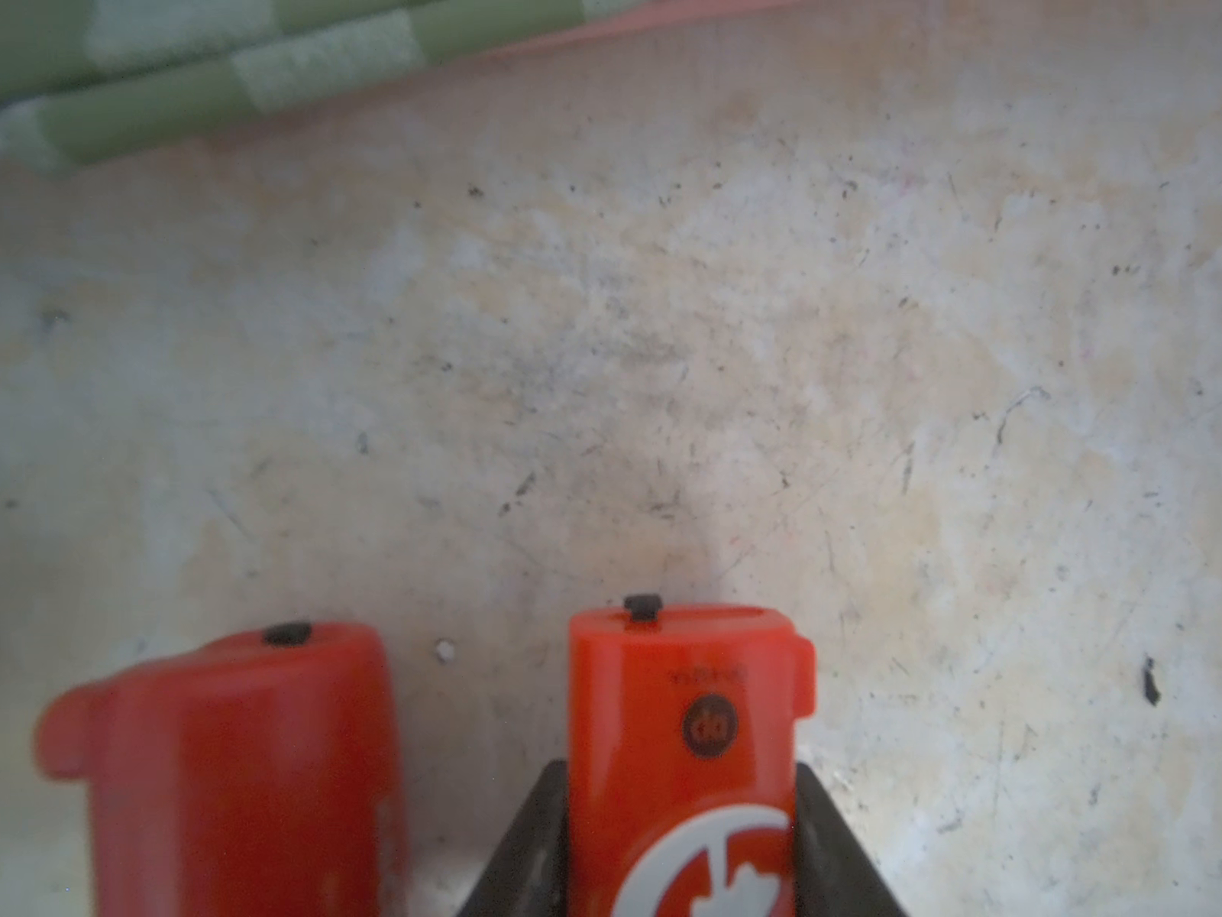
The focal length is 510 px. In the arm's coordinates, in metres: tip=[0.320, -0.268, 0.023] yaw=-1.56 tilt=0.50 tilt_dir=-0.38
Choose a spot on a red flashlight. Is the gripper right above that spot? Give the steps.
Red flashlight: at (682, 698)
Spot straight below the gripper: (664, 776)
Offset right in the picture ≈ -0.004 m
Offset up in the picture ≈ 0.026 m
Picture right, in the arm's axes = (cos(yaw), sin(yaw)) = (cos(-1.56), sin(-1.56)) = (0.011, -1.000)
Picture up, in the arm's axes = (-sin(yaw), cos(yaw)) = (1.000, 0.011)
Move = offset right · picture right + offset up · picture up = -0.004 · (0.011, -1.000) + 0.026 · (1.000, 0.011) = (0.026, 0.004) m
Goal = tip + move = (0.320, -0.268) + (0.026, 0.004) = (0.346, -0.264) m
Distance to move = √(0.026² + 0.004²) = 0.026 m
Lined up (within 0.02 m)? 0.026 ≥ 0.02, so no
